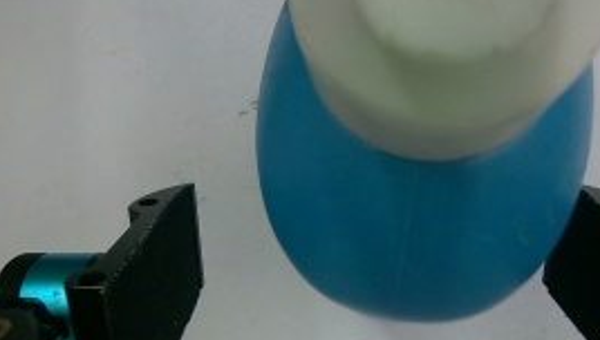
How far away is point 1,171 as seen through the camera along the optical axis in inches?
10.47

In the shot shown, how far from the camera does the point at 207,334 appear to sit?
0.742 feet

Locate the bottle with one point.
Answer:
(419, 227)

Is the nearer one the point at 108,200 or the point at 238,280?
the point at 238,280

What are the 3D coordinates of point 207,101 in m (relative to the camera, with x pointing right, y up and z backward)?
(-0.048, 0.036, -0.259)

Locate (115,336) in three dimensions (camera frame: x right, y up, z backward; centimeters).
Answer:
(-2.6, -2.3, -6.8)

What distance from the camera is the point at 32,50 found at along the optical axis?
0.933 ft

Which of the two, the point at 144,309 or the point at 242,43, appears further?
the point at 242,43

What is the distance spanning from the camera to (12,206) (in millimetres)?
259

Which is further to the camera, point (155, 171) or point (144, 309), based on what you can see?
point (155, 171)

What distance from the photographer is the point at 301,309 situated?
223mm

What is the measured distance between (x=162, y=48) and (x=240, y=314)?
0.491 ft

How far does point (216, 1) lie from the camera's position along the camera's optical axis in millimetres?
276

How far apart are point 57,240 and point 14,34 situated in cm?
12.8

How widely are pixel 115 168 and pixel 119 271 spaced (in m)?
0.20

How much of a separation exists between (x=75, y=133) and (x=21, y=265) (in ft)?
0.67

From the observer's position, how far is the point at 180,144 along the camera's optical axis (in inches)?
10.03

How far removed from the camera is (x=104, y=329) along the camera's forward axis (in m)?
0.07
